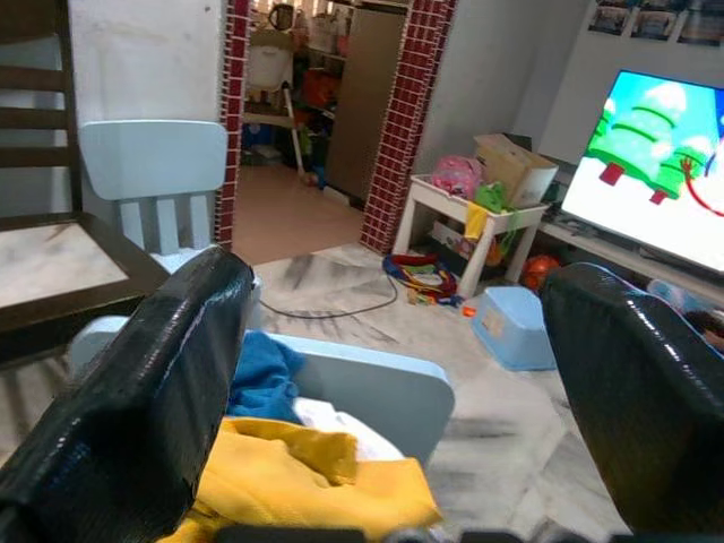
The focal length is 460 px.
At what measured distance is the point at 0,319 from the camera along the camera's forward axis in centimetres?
70.3

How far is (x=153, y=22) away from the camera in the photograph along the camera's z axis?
1062 millimetres

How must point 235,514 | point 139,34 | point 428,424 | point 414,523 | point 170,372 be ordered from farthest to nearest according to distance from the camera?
point 139,34 → point 428,424 → point 414,523 → point 235,514 → point 170,372

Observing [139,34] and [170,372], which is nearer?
[170,372]

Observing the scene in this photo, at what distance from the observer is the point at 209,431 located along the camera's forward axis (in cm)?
7.9

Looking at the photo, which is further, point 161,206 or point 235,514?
point 161,206

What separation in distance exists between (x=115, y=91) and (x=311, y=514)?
1130 millimetres

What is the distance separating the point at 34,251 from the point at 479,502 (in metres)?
1.10

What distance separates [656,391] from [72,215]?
117.2 cm

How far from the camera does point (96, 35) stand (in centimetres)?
99.7

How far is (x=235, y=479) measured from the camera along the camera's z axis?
241 millimetres

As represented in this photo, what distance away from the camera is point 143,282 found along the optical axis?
855 mm

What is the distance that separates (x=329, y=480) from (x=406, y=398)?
151 millimetres

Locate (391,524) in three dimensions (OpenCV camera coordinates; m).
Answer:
(0.018, 0.152, 0.271)

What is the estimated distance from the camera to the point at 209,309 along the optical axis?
2.91 inches

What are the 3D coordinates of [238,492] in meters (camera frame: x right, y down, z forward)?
(-0.063, 0.115, 0.233)

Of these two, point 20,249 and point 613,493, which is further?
point 20,249

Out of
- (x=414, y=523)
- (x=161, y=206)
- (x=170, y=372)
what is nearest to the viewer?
(x=170, y=372)

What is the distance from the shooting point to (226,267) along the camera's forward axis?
8.8 centimetres

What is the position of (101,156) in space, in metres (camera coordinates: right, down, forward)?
(-0.606, -0.261, 1.060)

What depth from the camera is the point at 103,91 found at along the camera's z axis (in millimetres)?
1049

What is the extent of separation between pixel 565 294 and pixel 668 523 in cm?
4.1

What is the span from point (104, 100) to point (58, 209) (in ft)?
0.92
